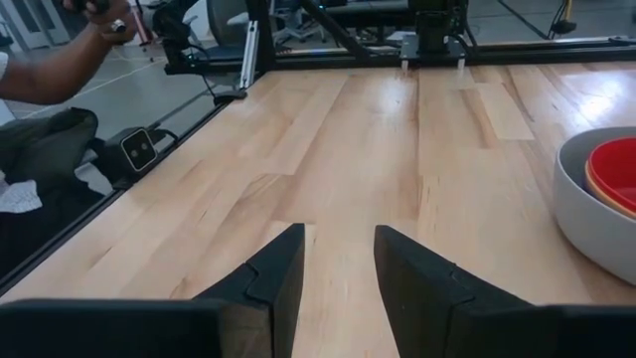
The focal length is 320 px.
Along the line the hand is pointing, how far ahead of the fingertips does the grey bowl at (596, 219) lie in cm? 9.1cm
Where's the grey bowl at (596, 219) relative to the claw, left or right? right
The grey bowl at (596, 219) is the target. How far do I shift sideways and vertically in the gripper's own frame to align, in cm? 17.4cm to the right, then 4.2cm down
